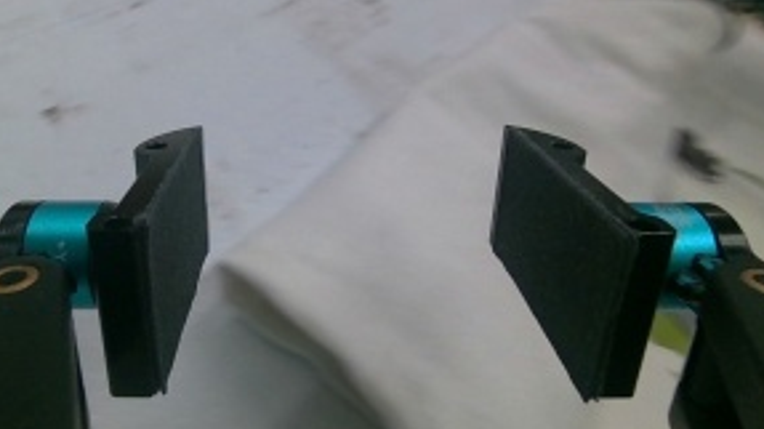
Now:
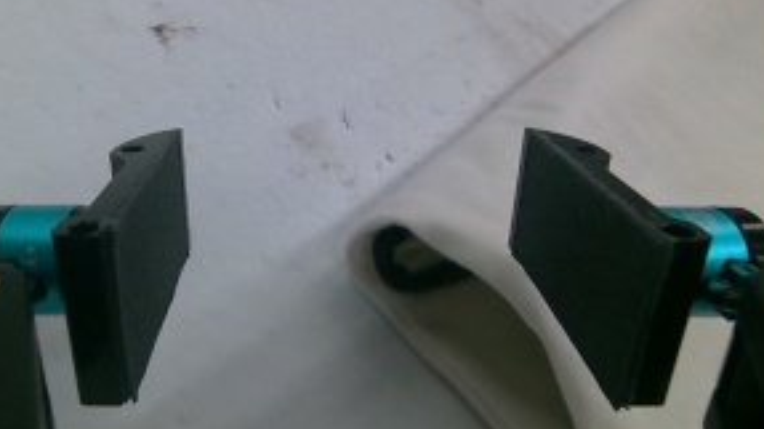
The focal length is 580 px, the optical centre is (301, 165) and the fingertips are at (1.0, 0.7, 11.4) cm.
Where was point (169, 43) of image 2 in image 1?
[59, 122]
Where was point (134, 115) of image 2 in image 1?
[31, 187]
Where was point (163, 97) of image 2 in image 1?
[56, 168]
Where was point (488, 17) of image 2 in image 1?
[347, 60]
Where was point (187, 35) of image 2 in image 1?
[75, 113]
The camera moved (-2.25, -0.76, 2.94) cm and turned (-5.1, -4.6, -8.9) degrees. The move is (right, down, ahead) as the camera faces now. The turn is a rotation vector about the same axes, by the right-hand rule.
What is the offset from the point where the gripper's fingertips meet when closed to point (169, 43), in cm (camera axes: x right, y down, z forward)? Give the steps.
Same point in image 1: (59, 122)
Lens distortion: small
Without the rotation = (59, 122) rotated by (5.1, 4.6, 8.9) degrees = (122, 39)
Shift in x = 122 - 169 = -47 px
Pixels from centre = 122 - 301 = -179 px
Depth = (focal length · move right - pixels from centre · move ahead) / shift = (580 · (-2.25) - (-179) · 2.94) / (-47) = (-1305 - (-526.26)) / (-47) = -778.74 / (-47) = 16.6 cm
Right of the camera = (x - centre x) · depth / focal length = (169 - 301) · 16.6 / 580 = -3.8 cm
Down from the camera = (y - centre y) · depth / focal length = (43 - 165) · 16.6 / 580 = -3.5 cm
Offset = (right, down, depth) - fingertips = (-3.8, -3.5, 16.6) - (1.0, 0.7, 11.4) = (-4.8, -4.2, 5.2) cm
If I closed now, would that point be between the fingertips? no
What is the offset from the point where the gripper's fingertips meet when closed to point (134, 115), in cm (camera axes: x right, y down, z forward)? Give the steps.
Same point in image 1: (31, 187)
Lens distortion: small
Without the rotation = (31, 187) rotated by (5.1, 4.6, 8.9) degrees = (89, 98)
Shift in x = 89 - 134 = -45 px
Pixels from centre = 89 - 301 = -212 px
Depth = (focal length · move right - pixels from centre · move ahead) / shift = (580 · (-2.25) - (-212) · 2.94) / (-45) = (-1305 - (-623.28)) / (-45) = -681.72 / (-45) = 15.1 cm
Right of the camera = (x - centre x) · depth / focal length = (134 - 301) · 15.1 / 580 = -4.3 cm
Down from the camera = (y - centre y) · depth / focal length = (115 - 165) · 15.1 / 580 = -1.3 cm
Offset = (right, down, depth) - fingertips = (-4.3, -1.3, 15.1) - (1.0, 0.7, 11.4) = (-5.3, -2.0, 3.7) cm
If I closed now, would that point be between the fingertips? no
